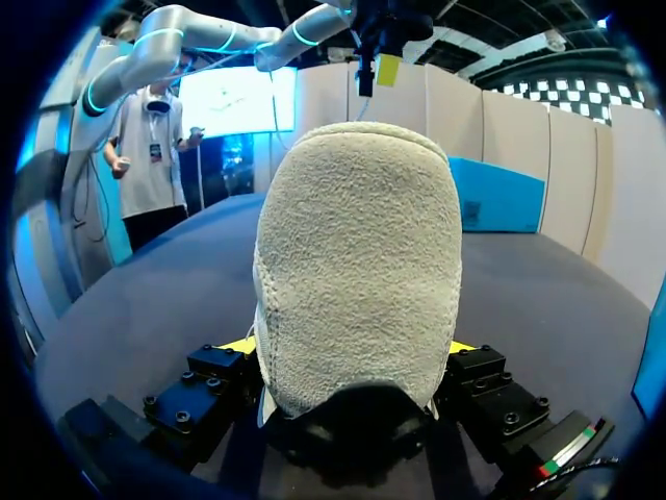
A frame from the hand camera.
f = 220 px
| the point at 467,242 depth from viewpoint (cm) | 33.4 |
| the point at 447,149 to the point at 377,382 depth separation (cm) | 161.8 |
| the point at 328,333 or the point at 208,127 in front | point at 328,333 |
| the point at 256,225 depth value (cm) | 41.2 |
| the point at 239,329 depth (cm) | 15.0 |
